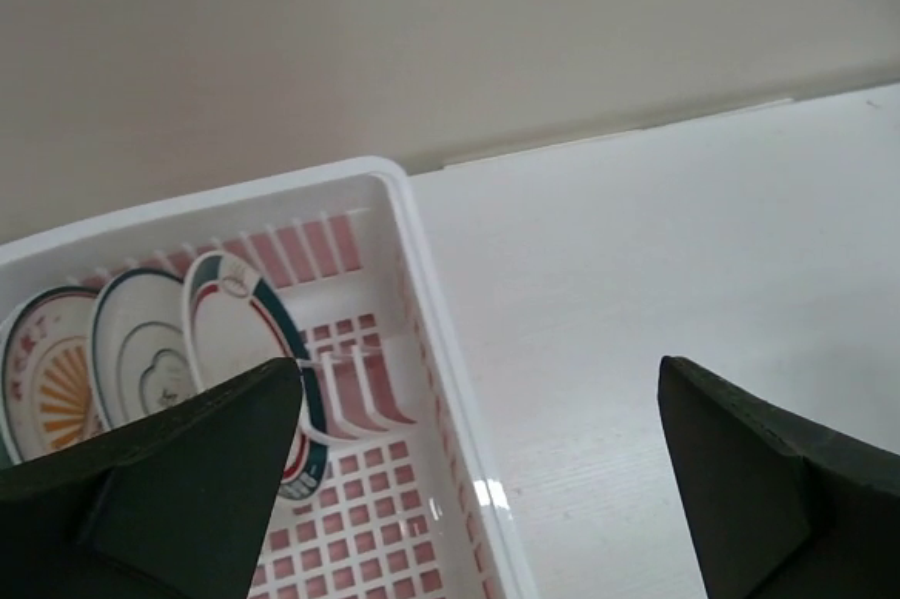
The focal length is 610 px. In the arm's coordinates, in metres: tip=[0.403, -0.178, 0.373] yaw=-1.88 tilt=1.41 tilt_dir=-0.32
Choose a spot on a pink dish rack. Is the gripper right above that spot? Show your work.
Pink dish rack: pixel (398, 568)
Going straight down, the gripper lands at: (465, 556)
Error right in the image ≈ -0.049 m
Error up in the image ≈ -0.007 m
Image right, in the arm's axes = (cos(yaw), sin(yaw)) = (cos(-1.88), sin(-1.88)) = (-0.304, -0.953)
Image up, in the arm's axes = (-sin(yaw), cos(yaw)) = (0.953, -0.304)
Move = error right × image right + error up × image up = -0.049 × (-0.304, -0.953) + (-0.007) × (0.953, -0.304) = (0.008, 0.049) m
Goal = tip + move = (0.403, -0.178) + (0.008, 0.049) = (0.411, -0.129) m
Length of the move = √(0.008² + 0.049²) = 0.050 m
Lined up (within 0.02 m)? 0.050 ≥ 0.02, so no
